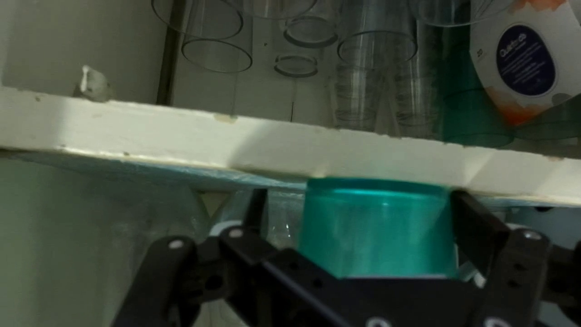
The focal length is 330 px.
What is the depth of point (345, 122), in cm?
43.4
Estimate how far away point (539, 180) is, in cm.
16.0
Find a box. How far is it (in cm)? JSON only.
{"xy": [527, 63], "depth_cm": 29.3}
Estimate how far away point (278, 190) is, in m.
0.215
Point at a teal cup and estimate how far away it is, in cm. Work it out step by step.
Position in the image: (376, 227)
Edge pixels: (301, 227), (452, 227)
Apparent size = 452 − 301 = 151 px
True size ≈ 6.8 cm
Distance from the camera = focal length × true size ÷ apparent size = 330 × 6.8 ÷ 151 = 14.9 cm
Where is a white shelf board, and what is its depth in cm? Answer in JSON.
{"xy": [181, 136], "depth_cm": 13.2}
